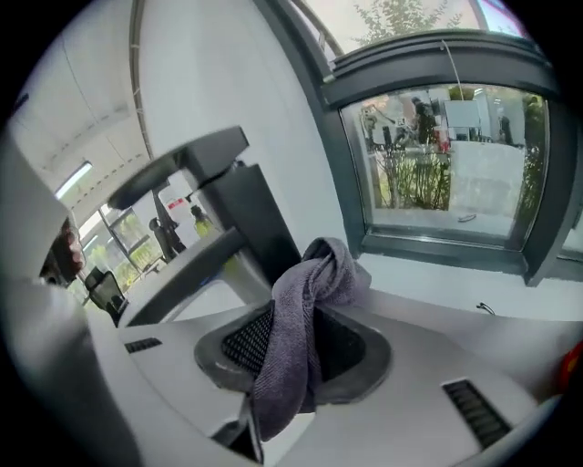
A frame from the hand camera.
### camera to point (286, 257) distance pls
Approximately 0.115 m

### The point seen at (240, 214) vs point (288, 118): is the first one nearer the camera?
Yes

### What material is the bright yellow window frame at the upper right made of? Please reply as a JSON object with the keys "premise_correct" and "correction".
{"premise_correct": false, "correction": "The window frame at the upper right is dark grey, not bright yellow, and its material cannot be determined with certainty."}

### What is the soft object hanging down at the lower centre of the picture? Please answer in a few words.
A grey cloth

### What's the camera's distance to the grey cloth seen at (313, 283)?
Approximately 0.102 m

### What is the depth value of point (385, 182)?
Approximately 0.495 m

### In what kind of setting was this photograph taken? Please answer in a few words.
An indoor workspace

